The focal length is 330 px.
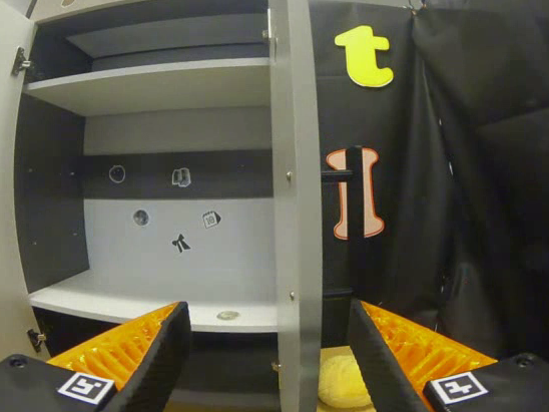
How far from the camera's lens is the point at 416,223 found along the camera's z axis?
1.017m

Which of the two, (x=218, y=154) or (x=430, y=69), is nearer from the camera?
(x=218, y=154)

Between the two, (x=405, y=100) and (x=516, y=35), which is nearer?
(x=516, y=35)

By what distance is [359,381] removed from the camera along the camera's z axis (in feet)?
1.909

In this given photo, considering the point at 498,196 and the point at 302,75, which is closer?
the point at 302,75

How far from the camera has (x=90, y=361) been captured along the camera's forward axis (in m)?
0.089

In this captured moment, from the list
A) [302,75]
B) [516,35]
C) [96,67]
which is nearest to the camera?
[302,75]

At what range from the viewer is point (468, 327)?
0.858 metres

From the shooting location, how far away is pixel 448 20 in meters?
0.726

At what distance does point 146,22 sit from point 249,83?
26.2 cm

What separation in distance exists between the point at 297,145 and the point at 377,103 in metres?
0.974

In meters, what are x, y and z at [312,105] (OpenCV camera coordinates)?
(0.022, -0.064, 0.175)

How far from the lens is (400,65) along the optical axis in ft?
3.334

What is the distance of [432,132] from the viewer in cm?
99.8

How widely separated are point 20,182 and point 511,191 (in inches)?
39.43

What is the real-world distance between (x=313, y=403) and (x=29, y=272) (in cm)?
50.5

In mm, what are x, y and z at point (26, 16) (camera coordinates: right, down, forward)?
(-445, -362, 344)

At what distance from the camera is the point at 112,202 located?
0.665 m

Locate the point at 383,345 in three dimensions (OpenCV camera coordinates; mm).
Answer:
(40, 60, 107)

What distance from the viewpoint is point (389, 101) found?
1.017 metres

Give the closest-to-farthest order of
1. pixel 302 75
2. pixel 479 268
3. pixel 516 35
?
pixel 302 75 < pixel 516 35 < pixel 479 268

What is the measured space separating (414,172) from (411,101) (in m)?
0.290

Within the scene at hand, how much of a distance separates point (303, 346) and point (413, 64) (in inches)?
46.73
